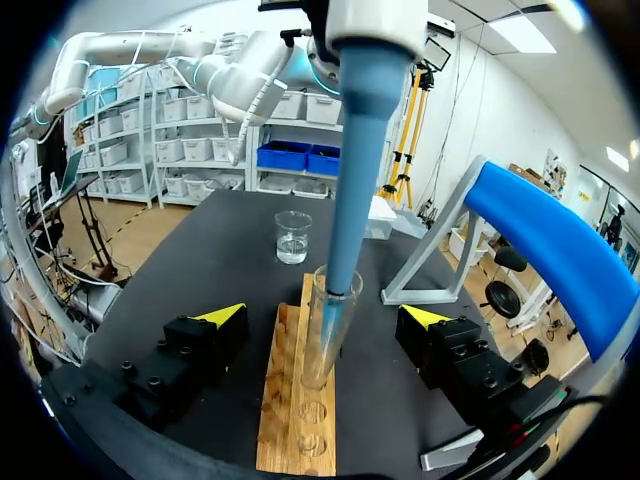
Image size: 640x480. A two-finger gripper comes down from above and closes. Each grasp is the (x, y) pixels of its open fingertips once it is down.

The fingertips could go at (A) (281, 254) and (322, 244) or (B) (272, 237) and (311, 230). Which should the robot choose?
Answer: B

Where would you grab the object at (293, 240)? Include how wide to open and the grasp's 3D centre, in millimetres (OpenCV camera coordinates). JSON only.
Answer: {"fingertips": [[269, 232], [315, 235]], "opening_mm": 87, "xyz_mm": [-60, 0, 388]}

